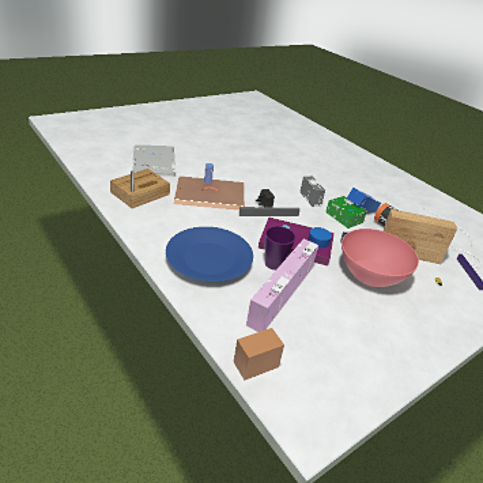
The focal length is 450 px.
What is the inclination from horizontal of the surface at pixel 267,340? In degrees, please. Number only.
0

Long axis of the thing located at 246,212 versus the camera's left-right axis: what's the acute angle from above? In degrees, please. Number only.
9

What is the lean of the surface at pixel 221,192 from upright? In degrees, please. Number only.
88

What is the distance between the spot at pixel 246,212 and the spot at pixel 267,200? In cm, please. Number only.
7

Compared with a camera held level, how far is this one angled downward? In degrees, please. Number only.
36

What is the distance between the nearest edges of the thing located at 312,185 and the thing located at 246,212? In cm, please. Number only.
7

